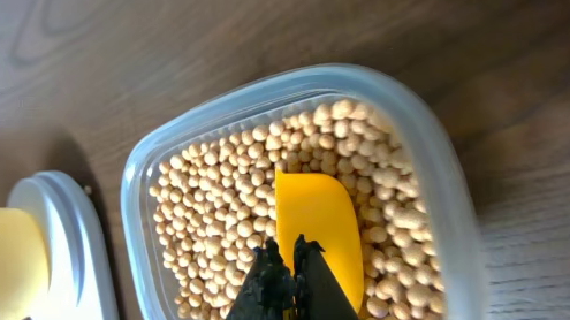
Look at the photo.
The depth of point [555, 297] is 153 millimetres.
The camera depth at point [184, 263] is 192 millimetres.
The segment joining point [198, 111] and point [349, 71] has a length of 74 millimetres.
Looking at point [198, 111] and point [53, 248], the camera sits closer to point [198, 111].
The distance separating point [384, 312] and point [555, 297] is roughly 76 millimetres.
A string stretched from point [53, 248] to point [422, 62] would measure 328 millimetres.
